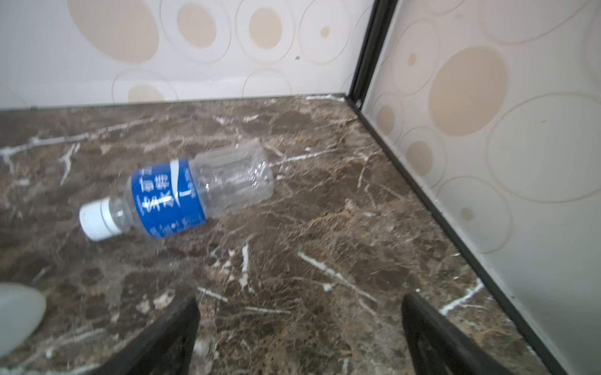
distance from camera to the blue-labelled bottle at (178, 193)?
Around 18.3cm.
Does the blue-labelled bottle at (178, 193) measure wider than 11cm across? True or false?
False.
